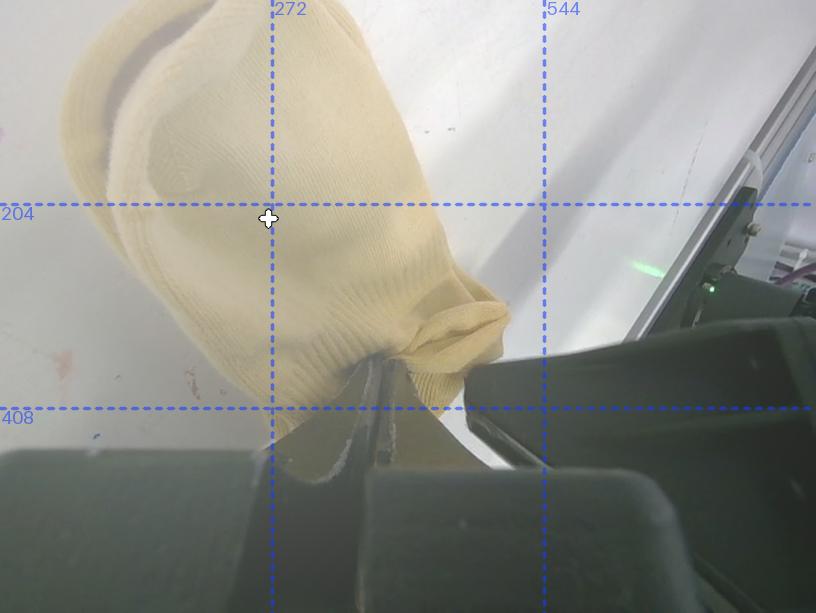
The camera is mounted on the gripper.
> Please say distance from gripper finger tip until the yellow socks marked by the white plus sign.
6.2 cm
